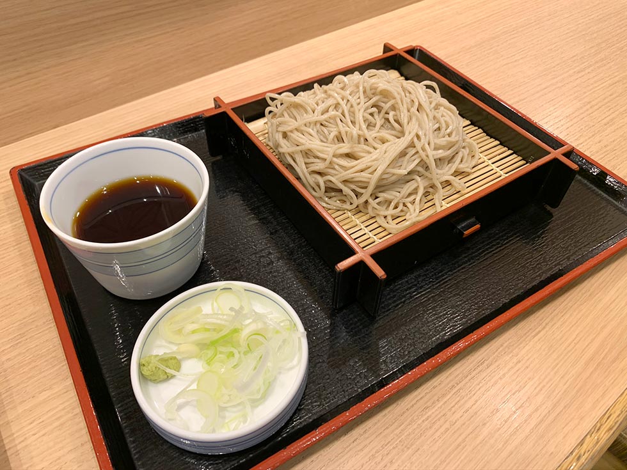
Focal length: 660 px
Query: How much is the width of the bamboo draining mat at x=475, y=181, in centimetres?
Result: About 14 cm, judging by the image.
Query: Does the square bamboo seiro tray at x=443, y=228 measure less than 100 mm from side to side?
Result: no
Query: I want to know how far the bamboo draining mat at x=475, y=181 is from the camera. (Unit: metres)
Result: The camera is 0.45 m from the bamboo draining mat at x=475, y=181.
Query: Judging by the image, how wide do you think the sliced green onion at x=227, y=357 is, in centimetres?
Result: Just about 7 cm.
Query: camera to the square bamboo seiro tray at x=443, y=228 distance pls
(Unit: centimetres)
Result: About 40 cm.
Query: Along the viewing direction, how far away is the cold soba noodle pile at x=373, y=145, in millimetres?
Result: It's about 439 mm away.
